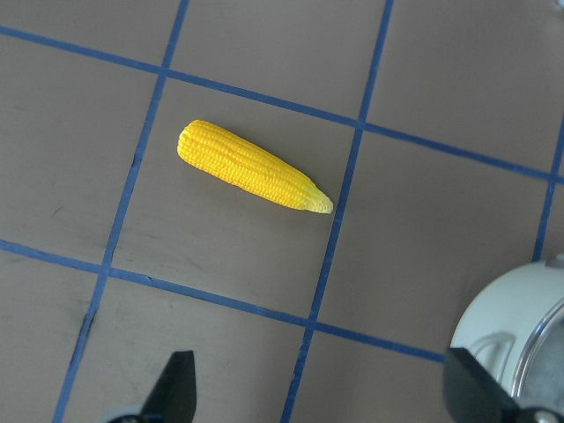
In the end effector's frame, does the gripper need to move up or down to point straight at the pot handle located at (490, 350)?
down
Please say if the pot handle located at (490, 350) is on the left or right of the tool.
right
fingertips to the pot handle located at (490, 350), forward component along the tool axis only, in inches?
7.7 inches
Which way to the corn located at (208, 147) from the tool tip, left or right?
left
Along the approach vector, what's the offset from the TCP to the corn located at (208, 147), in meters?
0.280 meters
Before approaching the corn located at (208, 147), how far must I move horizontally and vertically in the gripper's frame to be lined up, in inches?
3.6 inches to the left; 3.8 inches up
